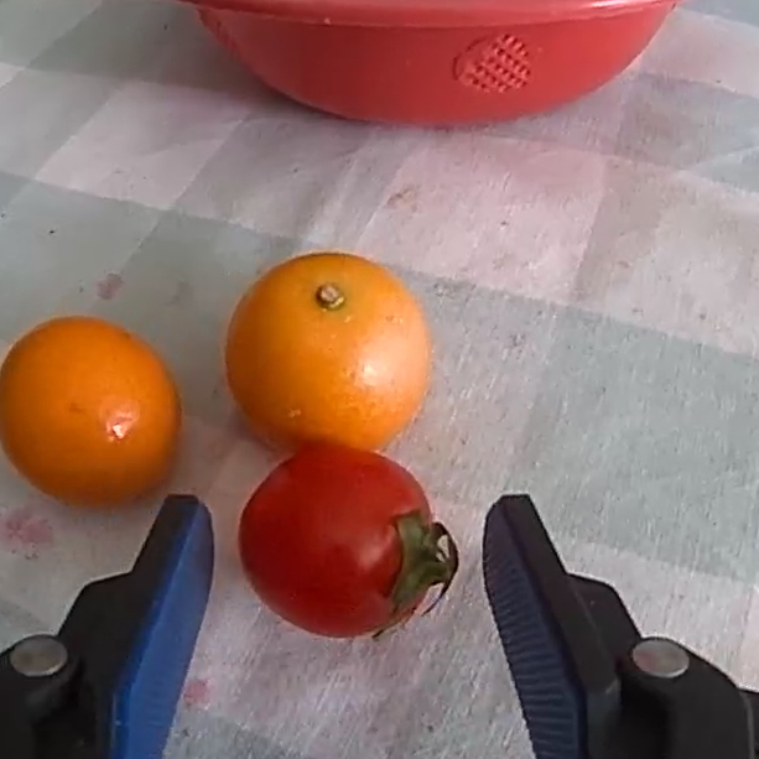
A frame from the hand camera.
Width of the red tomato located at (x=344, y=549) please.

About 0.031 meters, judging by the image.

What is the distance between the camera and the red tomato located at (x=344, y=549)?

It's roughly 0.109 meters from the lens.

